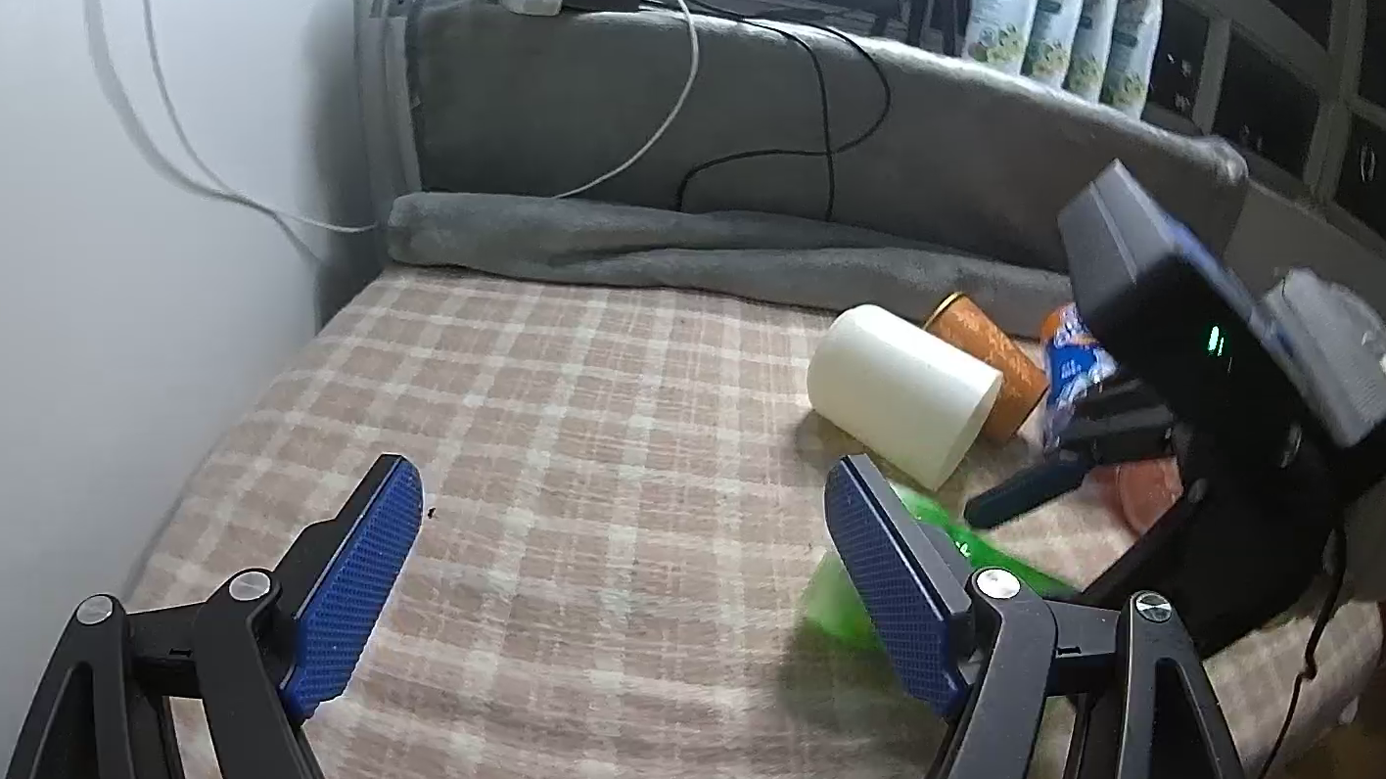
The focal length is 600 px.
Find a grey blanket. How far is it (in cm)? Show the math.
Pixel: (529, 238)
Endpoints: (725, 292), (734, 213)
Span in the image = √((734 − 725)² + (292 − 213)²) = 80 px
Physical span ≈ 6.1 cm
Depth = focal length × physical span / span in the image = 600 × 6.1 / 80 = 45.8 cm
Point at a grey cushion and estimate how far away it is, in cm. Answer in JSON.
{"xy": [975, 162], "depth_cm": 41.2}
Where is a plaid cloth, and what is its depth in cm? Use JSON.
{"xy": [588, 693], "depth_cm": 18.8}
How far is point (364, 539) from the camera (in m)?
0.086
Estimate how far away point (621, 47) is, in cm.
41.2
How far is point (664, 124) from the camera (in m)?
0.429
